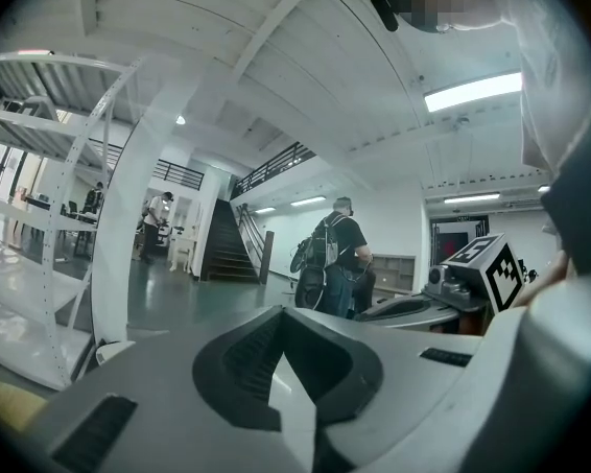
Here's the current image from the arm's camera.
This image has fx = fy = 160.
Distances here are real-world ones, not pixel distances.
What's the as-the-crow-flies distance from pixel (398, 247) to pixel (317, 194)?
Approximately 2.63 m.

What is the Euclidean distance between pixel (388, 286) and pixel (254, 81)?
Approximately 3.82 m.

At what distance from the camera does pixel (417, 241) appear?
Approximately 2.56 m.

